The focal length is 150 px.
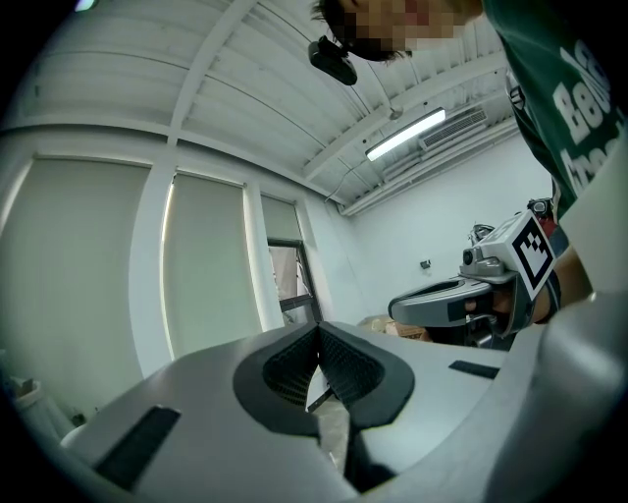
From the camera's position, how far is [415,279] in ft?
7.606

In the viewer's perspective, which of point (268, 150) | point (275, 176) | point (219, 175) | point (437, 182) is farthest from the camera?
point (437, 182)

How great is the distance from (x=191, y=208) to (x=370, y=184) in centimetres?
299.5

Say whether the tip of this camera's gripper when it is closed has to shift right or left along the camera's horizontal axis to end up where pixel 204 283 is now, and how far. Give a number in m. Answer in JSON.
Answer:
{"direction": "left", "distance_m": 0.898}

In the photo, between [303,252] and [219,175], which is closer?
[219,175]

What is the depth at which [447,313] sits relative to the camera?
102mm

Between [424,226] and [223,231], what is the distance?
2992mm

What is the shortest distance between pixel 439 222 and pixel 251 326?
3.085 metres

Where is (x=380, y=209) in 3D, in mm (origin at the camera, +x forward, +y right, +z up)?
(2772, 1277, 810)

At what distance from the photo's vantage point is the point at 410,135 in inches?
53.07

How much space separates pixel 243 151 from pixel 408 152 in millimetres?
2569

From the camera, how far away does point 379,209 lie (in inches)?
109.66

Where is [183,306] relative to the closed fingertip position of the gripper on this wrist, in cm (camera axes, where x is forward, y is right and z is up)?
(72.5, -97.8, -35.7)

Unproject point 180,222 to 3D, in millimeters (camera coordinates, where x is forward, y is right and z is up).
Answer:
(985, -1155, 235)

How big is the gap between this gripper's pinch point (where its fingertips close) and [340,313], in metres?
1.860

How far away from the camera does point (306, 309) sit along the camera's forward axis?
194.4 centimetres

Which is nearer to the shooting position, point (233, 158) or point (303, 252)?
point (233, 158)

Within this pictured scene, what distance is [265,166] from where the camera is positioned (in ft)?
5.191

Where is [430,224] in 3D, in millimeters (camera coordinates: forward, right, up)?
(2217, 2007, 454)

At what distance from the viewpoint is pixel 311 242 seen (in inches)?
78.56

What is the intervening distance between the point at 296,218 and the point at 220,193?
1.095 meters

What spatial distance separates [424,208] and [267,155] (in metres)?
2.663

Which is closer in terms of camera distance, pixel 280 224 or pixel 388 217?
pixel 280 224

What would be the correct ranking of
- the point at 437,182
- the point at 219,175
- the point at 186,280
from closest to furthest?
1. the point at 186,280
2. the point at 219,175
3. the point at 437,182

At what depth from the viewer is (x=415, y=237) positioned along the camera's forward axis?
2368 mm

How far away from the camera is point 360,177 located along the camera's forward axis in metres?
2.538

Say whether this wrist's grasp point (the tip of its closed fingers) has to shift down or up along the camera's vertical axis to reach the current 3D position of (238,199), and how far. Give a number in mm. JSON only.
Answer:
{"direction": "up", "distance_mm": 619}
